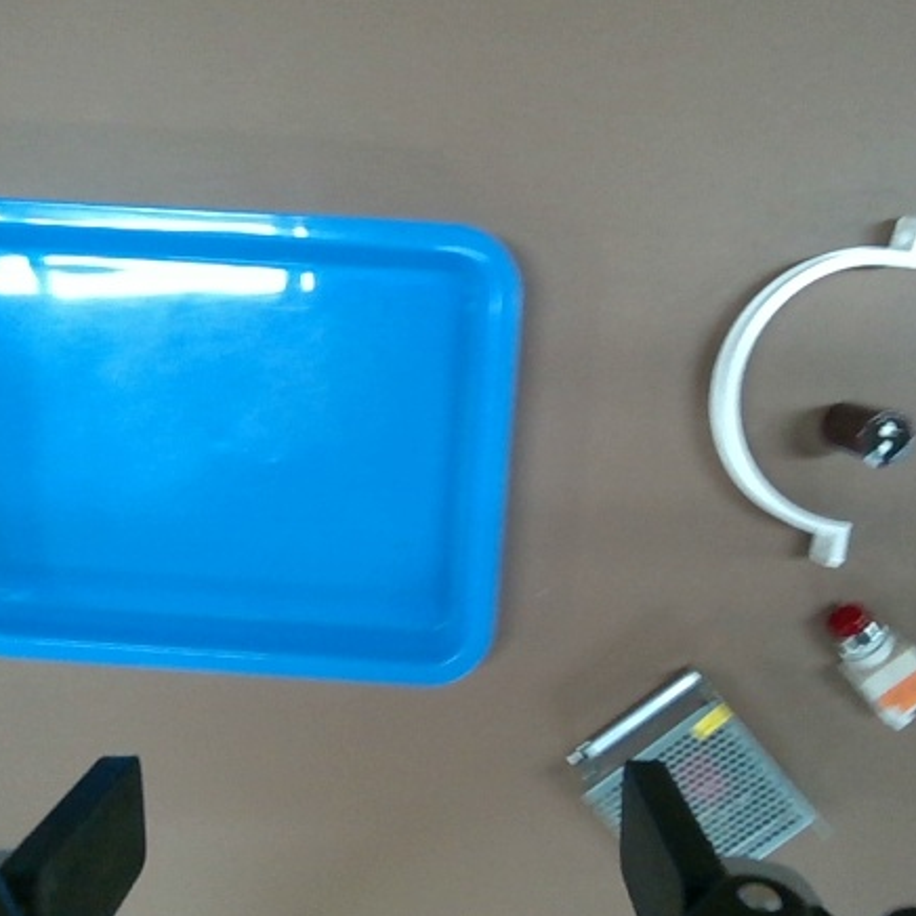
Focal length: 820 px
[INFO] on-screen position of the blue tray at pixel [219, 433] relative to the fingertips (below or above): above
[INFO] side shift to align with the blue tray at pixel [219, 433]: 11.8 cm left
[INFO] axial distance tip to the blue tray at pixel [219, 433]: 32.9 cm
